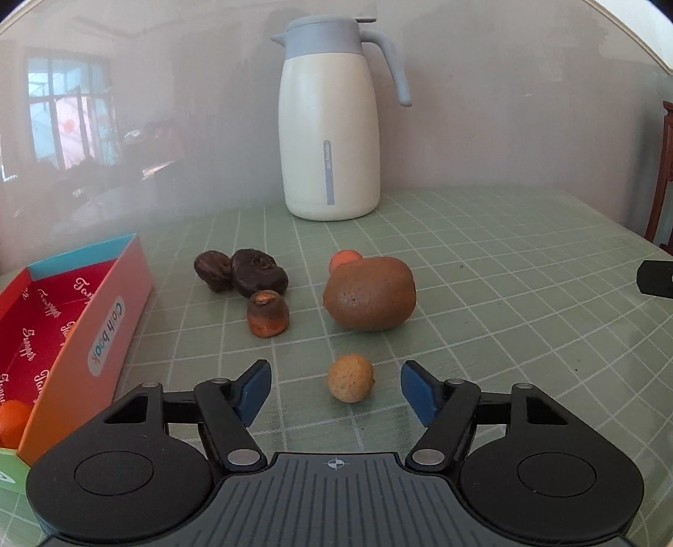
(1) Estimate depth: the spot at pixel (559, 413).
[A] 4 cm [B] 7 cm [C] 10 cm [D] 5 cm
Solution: [B]
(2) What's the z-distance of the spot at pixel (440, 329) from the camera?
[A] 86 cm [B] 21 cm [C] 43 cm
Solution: [B]
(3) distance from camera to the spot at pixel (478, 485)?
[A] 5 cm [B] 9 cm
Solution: [A]
